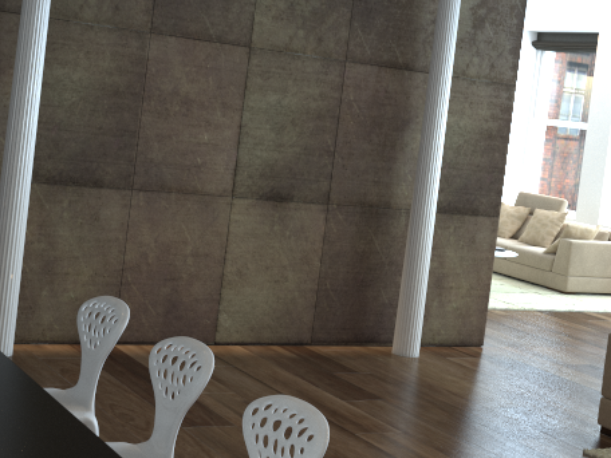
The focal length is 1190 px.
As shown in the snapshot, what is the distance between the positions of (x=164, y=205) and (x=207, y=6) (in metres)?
1.32

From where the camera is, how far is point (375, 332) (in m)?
8.66

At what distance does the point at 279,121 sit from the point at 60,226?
1655 millimetres

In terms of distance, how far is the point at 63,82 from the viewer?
7204 mm

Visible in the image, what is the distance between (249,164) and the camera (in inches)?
313

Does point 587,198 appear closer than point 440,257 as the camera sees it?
No

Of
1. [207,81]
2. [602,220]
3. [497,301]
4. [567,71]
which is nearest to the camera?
[207,81]

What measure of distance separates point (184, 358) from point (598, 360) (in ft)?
19.3

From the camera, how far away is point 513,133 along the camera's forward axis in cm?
1580

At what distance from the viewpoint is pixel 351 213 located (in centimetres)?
841

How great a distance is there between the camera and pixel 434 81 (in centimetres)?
828

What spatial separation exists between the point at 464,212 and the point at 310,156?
1.42m

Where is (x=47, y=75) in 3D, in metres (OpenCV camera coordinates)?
(-1.57, -0.93, 7.15)

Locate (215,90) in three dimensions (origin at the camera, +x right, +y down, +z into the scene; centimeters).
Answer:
(-59, -91, 773)

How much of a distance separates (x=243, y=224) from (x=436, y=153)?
4.80ft

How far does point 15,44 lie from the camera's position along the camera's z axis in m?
7.02

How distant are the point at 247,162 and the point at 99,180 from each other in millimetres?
1041

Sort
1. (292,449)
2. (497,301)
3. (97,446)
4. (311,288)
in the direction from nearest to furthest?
1. (97,446)
2. (292,449)
3. (311,288)
4. (497,301)

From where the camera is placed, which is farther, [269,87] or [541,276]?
[541,276]

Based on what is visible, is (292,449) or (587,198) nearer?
(292,449)

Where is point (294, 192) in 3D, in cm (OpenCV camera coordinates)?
(-8, -25, 814)

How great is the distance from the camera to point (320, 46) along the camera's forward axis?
26.5ft

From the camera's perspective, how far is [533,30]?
1548cm
